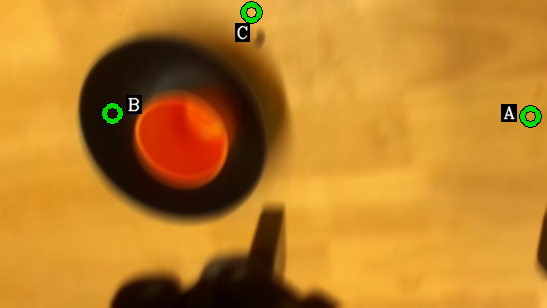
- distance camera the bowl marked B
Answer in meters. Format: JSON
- {"value_m": 0.469}
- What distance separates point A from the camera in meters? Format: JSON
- {"value_m": 0.410}
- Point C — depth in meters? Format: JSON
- {"value_m": 0.436}
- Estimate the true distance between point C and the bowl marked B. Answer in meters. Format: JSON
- {"value_m": 0.162}
